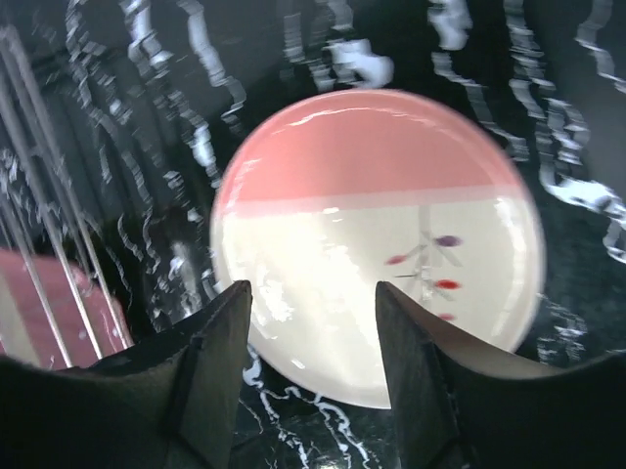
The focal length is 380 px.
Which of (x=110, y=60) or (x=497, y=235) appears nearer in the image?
(x=497, y=235)

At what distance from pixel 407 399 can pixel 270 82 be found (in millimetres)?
213

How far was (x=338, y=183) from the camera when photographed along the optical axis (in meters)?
0.242

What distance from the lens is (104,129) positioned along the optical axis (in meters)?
0.304

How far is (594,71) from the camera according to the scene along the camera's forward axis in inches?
7.40

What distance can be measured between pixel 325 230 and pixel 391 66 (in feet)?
0.349

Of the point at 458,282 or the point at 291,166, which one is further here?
the point at 291,166

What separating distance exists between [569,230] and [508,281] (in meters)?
0.043

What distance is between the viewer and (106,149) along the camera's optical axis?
309 mm

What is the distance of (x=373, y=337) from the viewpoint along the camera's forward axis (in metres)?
0.259

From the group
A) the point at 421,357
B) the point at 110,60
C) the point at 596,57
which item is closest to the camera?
the point at 421,357

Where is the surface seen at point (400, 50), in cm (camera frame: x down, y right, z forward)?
(-10.7, 4.7, 21.6)

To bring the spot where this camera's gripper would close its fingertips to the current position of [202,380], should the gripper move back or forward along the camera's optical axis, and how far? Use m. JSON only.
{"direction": "back", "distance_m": 0.064}

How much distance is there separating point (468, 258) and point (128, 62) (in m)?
0.275

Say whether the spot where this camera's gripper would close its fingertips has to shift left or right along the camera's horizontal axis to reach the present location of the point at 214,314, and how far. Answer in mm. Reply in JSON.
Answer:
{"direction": "left", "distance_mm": 26}

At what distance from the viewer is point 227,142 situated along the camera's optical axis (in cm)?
26.9

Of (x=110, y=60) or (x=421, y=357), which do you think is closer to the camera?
(x=421, y=357)

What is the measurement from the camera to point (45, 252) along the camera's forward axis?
36.8cm

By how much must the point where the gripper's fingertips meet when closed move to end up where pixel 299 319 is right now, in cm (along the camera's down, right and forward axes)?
(3.9, -1.1, 12.7)

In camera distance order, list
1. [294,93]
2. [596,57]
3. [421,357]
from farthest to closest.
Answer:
[294,93] → [596,57] → [421,357]

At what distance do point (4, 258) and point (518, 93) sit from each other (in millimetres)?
350

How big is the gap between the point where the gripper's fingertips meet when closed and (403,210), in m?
0.104

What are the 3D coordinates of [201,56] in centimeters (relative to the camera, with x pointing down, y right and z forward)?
(-12.5, -7.9, 25.9)

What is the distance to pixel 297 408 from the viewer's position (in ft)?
1.011

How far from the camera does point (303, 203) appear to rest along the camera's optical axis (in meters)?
0.255

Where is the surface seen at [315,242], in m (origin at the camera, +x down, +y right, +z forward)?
(0.003, -0.001, 0.259)

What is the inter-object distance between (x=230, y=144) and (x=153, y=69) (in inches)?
3.18
